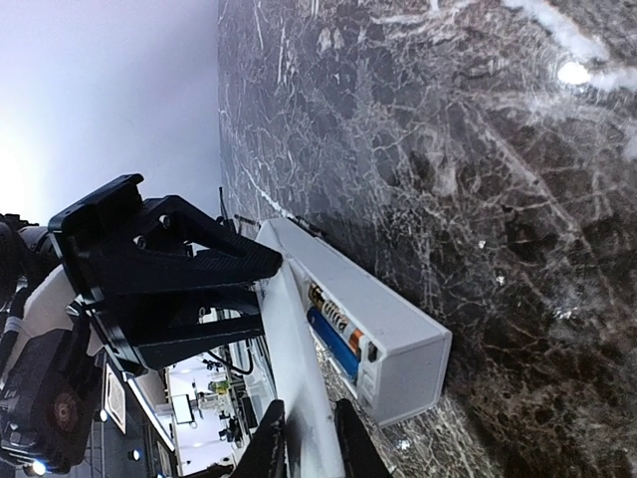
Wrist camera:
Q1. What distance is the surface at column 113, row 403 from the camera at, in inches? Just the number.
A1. 169.1

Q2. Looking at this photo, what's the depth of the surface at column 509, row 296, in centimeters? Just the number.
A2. 6.6

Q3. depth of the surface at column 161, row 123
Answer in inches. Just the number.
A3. 23.6

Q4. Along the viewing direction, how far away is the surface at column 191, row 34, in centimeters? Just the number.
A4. 51.5

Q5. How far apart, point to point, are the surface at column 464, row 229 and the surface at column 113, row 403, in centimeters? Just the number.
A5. 581.7

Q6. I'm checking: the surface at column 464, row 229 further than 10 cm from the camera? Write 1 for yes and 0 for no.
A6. 0

